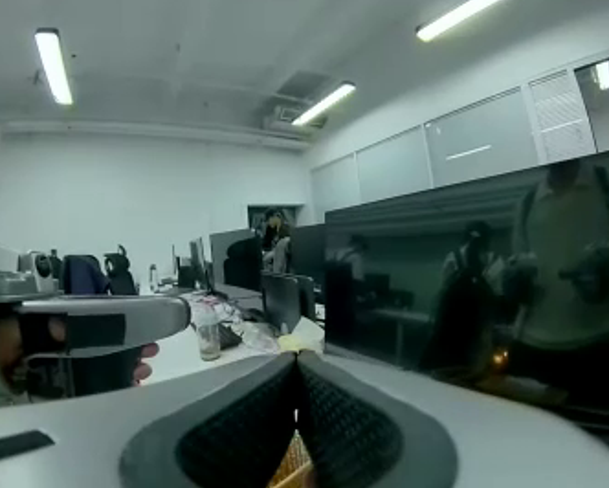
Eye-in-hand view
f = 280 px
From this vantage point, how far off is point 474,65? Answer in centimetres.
222.9 centimetres.
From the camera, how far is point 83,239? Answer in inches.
128.4 inches.
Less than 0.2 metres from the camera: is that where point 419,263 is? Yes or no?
No.
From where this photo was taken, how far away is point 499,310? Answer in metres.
0.352 metres.
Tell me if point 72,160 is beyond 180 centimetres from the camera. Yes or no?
Yes.
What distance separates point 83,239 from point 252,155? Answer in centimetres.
293.4 centimetres.
